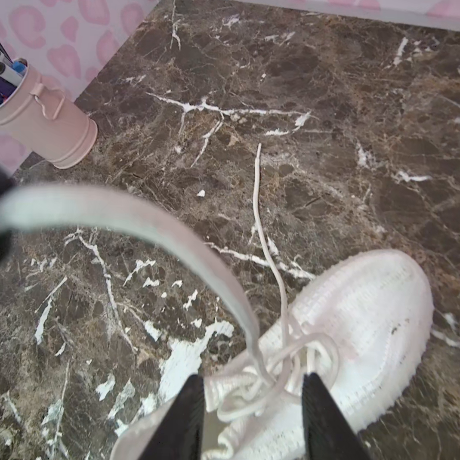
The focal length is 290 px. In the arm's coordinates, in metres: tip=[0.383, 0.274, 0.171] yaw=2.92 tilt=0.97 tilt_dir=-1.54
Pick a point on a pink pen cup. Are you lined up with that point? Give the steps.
Pink pen cup: at (42, 118)
Going straight down, the gripper lands at: (318, 383)
Gap right in the picture ≈ -0.322 m
Gap up in the picture ≈ 0.297 m
Picture right, in the arm's axes = (cos(yaw), sin(yaw)) = (cos(2.92), sin(2.92)) = (-0.976, 0.220)
Picture up, in the arm's axes = (-sin(yaw), cos(yaw)) = (-0.220, -0.976)
Move = gap right · picture right + gap up · picture up = -0.322 · (-0.976, 0.220) + 0.297 · (-0.220, -0.976) = (0.249, -0.361) m
Goal = tip + move = (0.383, 0.274) + (0.249, -0.361) = (0.632, -0.087) m
Distance to move = √(0.249² + (-0.361)²) = 0.439 m
Lined up (within 0.02 m)? 0.439 ≥ 0.02, so no
